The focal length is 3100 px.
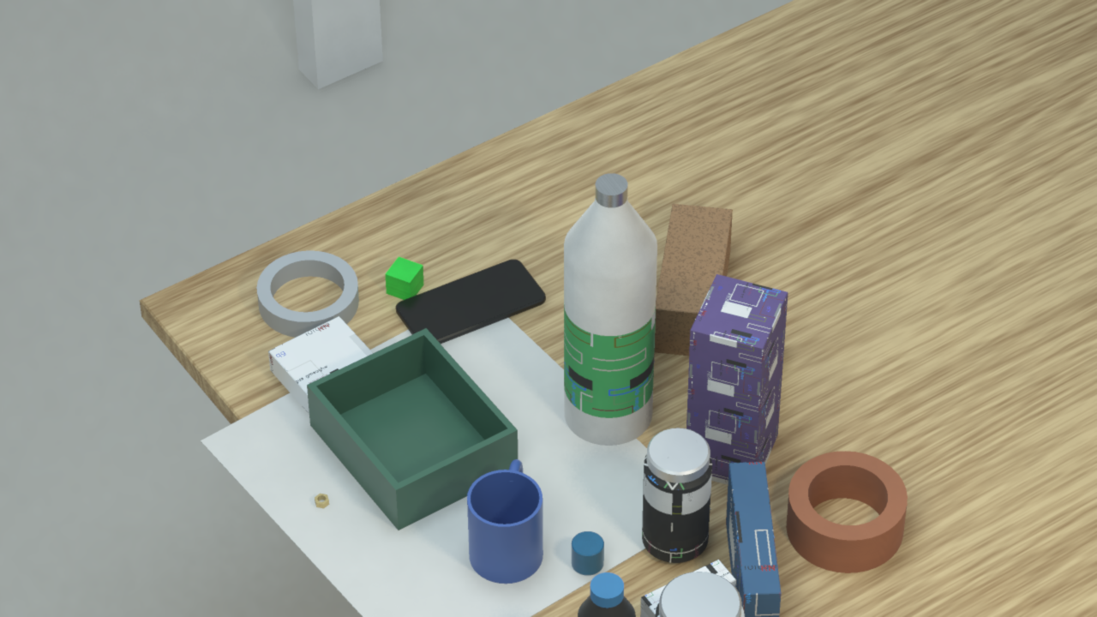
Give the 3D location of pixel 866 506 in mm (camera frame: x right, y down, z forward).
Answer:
(307, 191, 3000)

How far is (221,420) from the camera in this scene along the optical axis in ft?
13.015

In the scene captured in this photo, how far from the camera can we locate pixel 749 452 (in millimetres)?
2976

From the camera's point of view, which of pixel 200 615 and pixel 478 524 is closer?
pixel 478 524

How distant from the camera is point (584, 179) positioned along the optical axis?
131.00 inches

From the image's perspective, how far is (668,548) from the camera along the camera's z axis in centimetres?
292.8

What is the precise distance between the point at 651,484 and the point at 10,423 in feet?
4.392

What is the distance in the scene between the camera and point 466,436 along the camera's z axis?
306.0 centimetres

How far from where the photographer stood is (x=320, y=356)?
310.2cm

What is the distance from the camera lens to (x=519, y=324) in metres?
3.175

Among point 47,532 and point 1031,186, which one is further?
point 47,532

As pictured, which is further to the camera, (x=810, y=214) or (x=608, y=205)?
(x=810, y=214)

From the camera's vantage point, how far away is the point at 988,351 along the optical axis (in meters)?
3.145

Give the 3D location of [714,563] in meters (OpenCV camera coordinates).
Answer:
(0.152, 0.234, 2.848)

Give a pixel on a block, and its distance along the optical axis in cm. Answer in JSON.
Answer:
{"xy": [404, 278], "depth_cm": 318.1}

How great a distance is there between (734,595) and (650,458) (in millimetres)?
195

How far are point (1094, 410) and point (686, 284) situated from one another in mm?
426

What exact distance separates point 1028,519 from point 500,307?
22.98 inches
